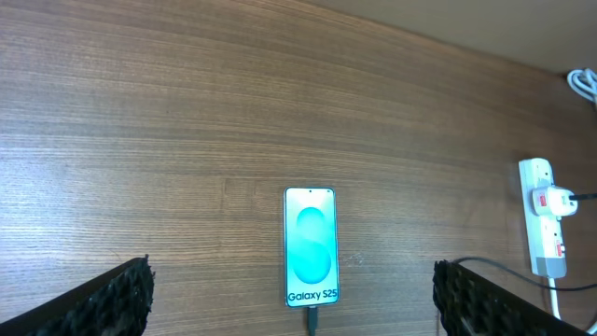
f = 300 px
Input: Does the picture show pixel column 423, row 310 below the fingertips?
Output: Yes.
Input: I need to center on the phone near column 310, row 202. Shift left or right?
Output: Right.
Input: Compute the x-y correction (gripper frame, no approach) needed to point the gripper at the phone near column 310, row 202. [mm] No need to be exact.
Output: 14 millimetres to the right / 140 millimetres down.
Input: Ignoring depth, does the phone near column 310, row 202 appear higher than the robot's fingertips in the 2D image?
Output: Yes.
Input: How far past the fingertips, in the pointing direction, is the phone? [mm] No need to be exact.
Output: About 264 millimetres.
